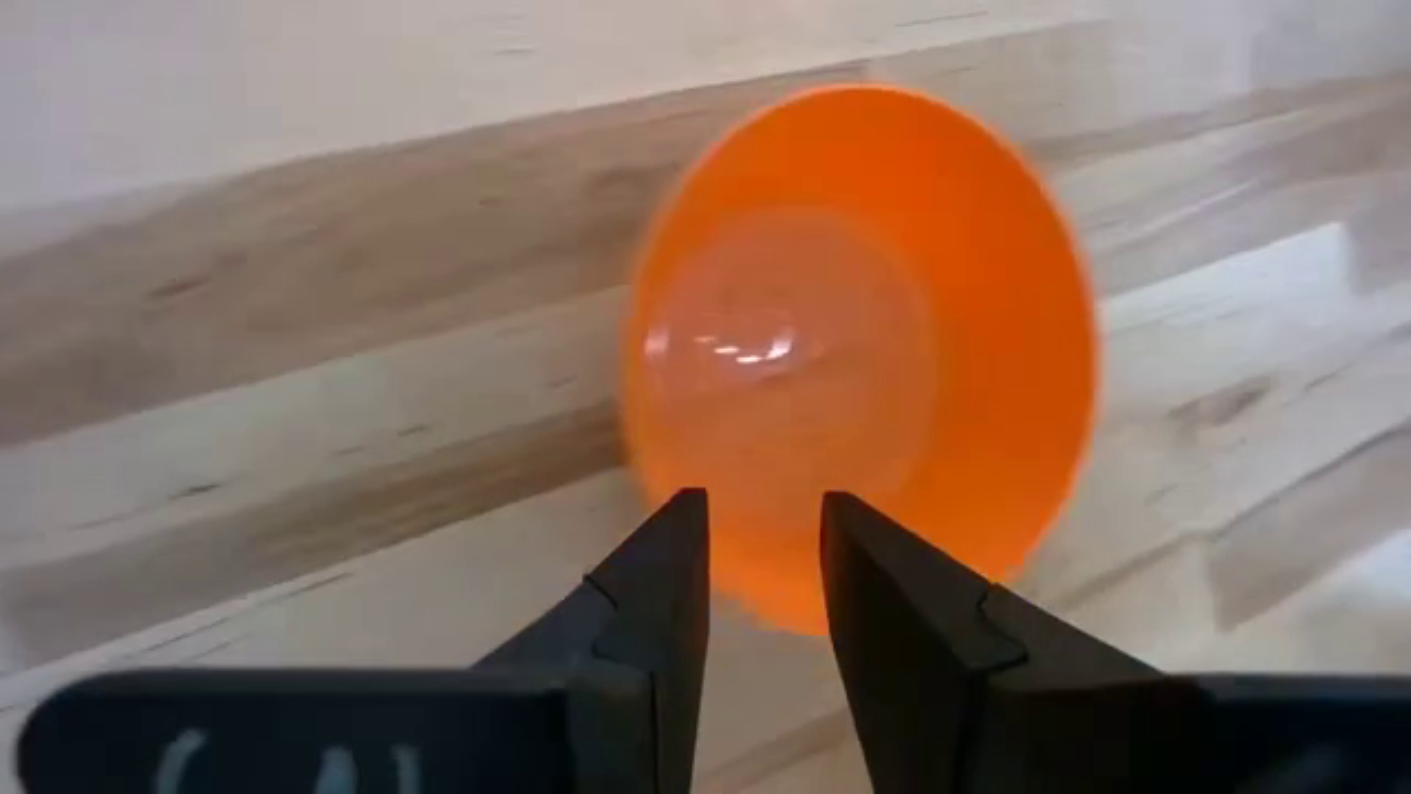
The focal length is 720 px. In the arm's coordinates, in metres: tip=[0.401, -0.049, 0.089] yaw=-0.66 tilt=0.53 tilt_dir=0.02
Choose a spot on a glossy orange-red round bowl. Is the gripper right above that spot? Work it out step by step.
Glossy orange-red round bowl: at (858, 351)
Spot straight below the gripper: (618, 472)
Gap right in the picture ≈ 0.067 m
Gap up in the picture ≈ 0.032 m
Picture right, in the arm's axes = (cos(yaw), sin(yaw)) = (cos(-0.66), sin(-0.66)) = (0.790, -0.613)
Picture up, in the arm's axes = (-sin(yaw), cos(yaw)) = (0.613, 0.790)
Move = gap right * picture right + gap up * picture up = 0.067 * (0.790, -0.613) + 0.032 * (0.613, 0.790) = (0.073, -0.016) m
Goal = tip + move = (0.401, -0.049) + (0.073, -0.016) = (0.474, -0.065) m
Length of the move = sqrt(0.073^2 + (-0.016)^2) = 0.075 m
Lined up (within 0.02 m)? 0.075 >= 0.02, so no
